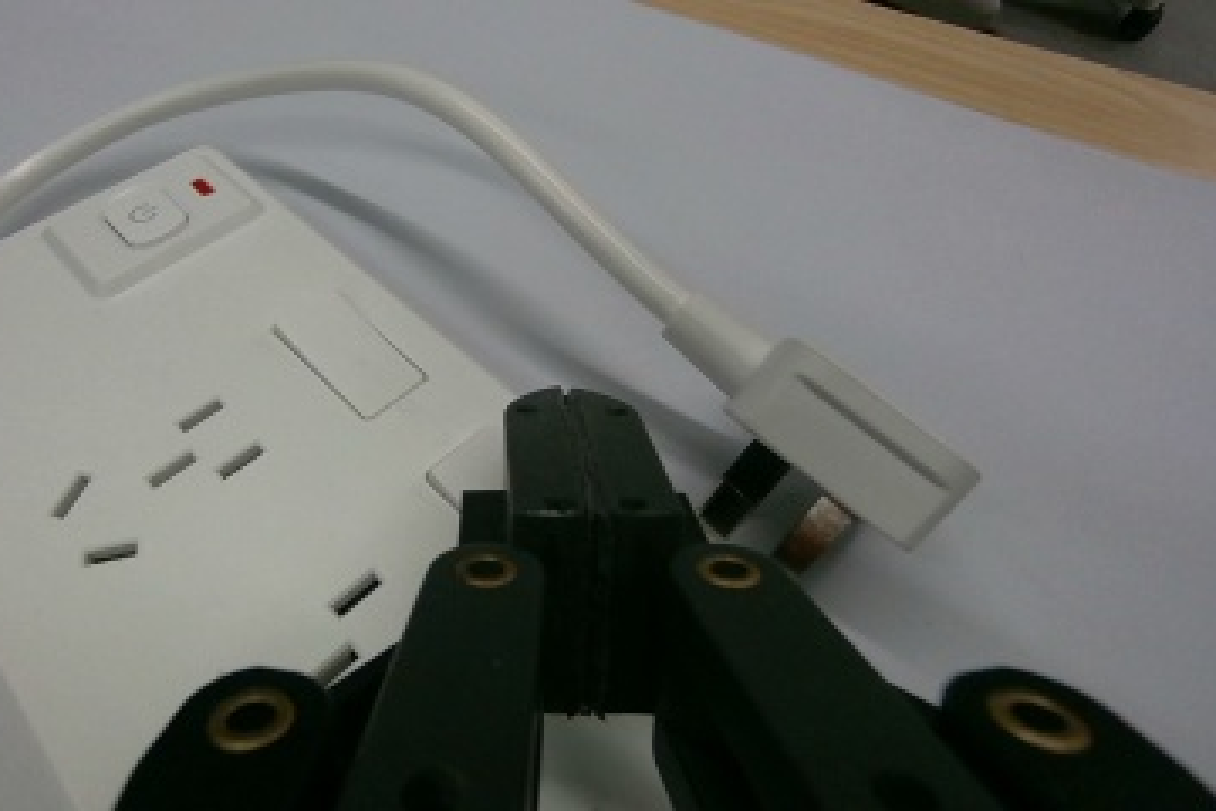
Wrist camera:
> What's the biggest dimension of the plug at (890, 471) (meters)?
0.052m.
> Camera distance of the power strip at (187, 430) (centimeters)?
12.2cm.
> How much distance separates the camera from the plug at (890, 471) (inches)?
4.3in.
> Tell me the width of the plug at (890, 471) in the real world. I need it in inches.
0.6in.
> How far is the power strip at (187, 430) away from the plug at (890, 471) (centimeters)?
11.1cm.
